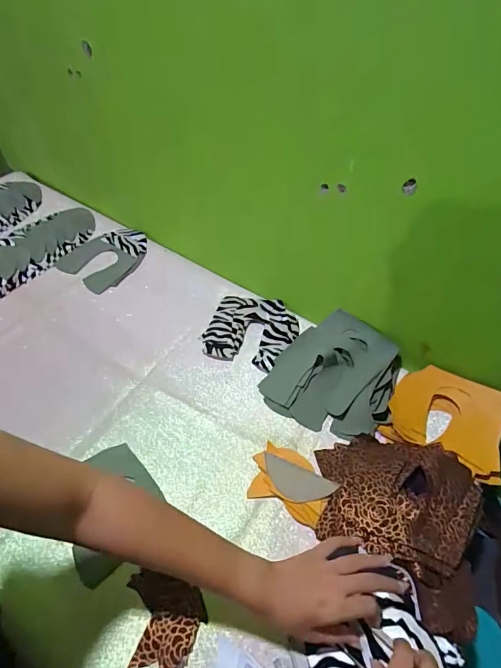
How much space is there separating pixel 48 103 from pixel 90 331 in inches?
18.31

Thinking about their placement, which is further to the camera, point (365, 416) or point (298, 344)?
point (298, 344)

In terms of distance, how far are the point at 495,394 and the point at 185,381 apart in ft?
1.573

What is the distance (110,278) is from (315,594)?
2.051 ft

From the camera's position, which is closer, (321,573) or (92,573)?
(321,573)

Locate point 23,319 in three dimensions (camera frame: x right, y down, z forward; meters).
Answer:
(-0.415, -0.027, 0.687)

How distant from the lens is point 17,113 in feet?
2.709

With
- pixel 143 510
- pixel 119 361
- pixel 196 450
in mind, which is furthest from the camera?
pixel 119 361

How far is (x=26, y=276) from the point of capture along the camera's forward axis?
0.730m

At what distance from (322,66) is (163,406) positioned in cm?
49.2

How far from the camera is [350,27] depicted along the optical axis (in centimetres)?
19.9

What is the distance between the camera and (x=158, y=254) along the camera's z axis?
0.817 meters

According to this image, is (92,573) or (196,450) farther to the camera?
(196,450)

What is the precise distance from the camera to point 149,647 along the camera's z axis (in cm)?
41.2

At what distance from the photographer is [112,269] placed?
0.758m

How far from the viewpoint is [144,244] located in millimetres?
820

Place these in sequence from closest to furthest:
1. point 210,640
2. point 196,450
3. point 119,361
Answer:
point 210,640 < point 196,450 < point 119,361

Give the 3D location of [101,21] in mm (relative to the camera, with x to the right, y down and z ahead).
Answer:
(-178, -373, 447)

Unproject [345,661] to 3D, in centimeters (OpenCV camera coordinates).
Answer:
(9.8, 33.7, 38.6)

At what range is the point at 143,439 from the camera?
0.566 metres

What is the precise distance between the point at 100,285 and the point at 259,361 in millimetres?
350

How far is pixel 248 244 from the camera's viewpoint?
2.278 feet

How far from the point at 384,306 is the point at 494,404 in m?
0.221
